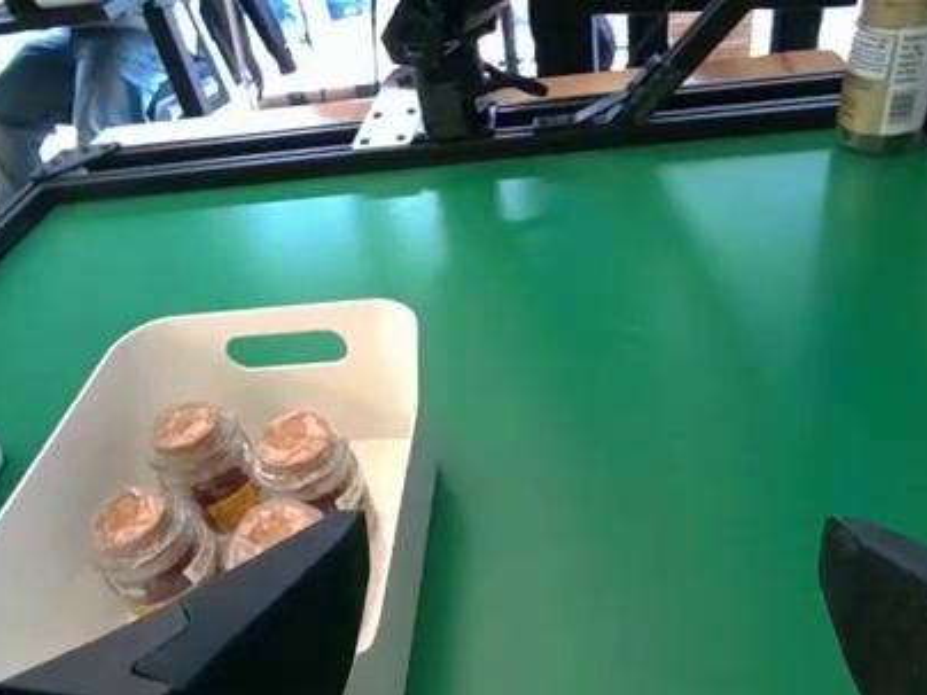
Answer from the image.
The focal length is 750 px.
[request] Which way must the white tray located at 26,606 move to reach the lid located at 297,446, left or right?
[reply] right
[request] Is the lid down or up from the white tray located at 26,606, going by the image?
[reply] up
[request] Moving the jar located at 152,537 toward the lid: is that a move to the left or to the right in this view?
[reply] right
